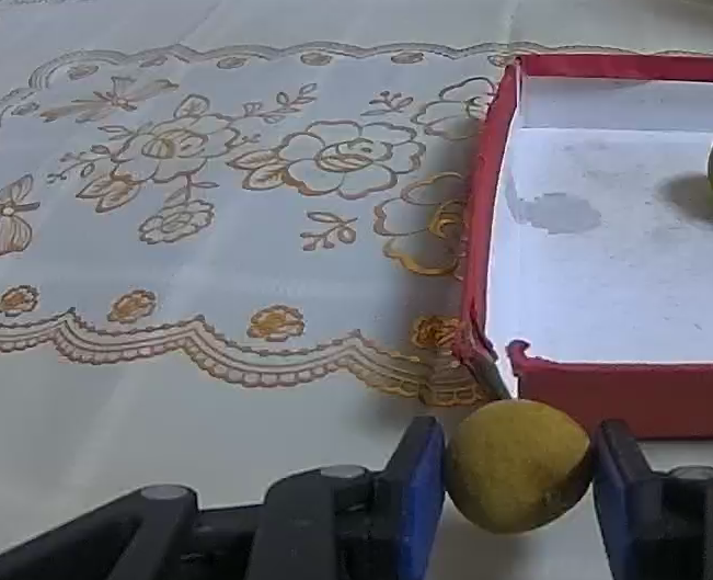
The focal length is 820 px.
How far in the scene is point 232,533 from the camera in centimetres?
10.2

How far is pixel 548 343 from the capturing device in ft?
0.777

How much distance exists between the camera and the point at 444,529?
187 mm

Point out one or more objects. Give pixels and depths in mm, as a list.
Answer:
- small brown-yellow fruit (519,466): 132 mm

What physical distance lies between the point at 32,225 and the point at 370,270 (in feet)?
0.507

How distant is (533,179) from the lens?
1.021ft

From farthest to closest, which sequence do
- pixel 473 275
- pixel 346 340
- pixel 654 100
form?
1. pixel 654 100
2. pixel 346 340
3. pixel 473 275

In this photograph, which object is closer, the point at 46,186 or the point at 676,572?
the point at 676,572

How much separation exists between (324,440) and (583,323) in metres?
0.087

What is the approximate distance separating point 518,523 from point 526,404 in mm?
21

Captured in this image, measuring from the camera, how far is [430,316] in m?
0.256

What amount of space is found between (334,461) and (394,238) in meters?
0.105

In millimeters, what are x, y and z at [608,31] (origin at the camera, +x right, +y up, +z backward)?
(145, 153, -448)

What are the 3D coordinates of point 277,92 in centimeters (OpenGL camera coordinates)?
(-4.3, 10.1, -41.4)

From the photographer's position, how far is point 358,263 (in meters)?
0.283

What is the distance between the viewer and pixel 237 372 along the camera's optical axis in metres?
0.244

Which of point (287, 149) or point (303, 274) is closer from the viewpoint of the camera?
point (303, 274)

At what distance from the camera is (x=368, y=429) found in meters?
0.219
